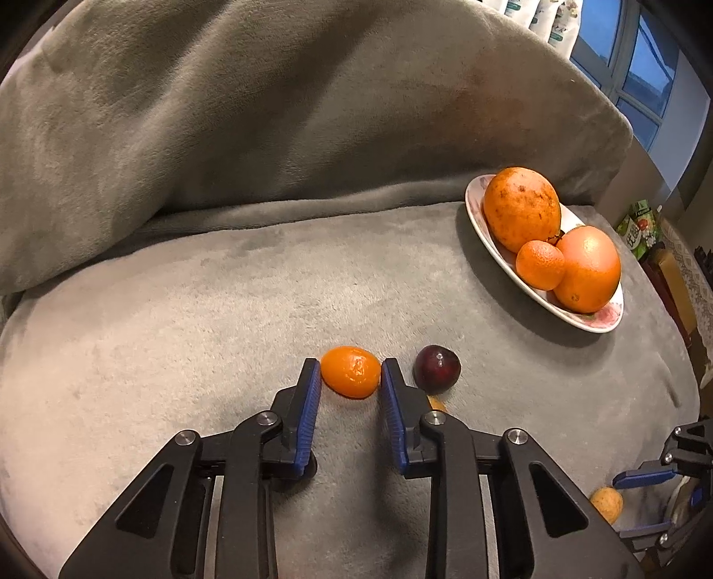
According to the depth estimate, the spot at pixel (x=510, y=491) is 49mm from the camera.
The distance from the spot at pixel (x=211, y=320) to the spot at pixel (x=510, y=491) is 151mm.
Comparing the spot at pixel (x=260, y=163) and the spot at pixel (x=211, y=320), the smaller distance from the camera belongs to the spot at pixel (x=211, y=320).
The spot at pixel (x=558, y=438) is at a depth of 113mm.
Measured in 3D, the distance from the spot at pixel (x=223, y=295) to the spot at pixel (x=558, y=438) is 220mm.
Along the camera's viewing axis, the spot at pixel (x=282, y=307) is 147mm out.
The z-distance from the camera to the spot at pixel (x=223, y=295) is 146mm.
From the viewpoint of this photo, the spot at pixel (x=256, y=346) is 132mm away.
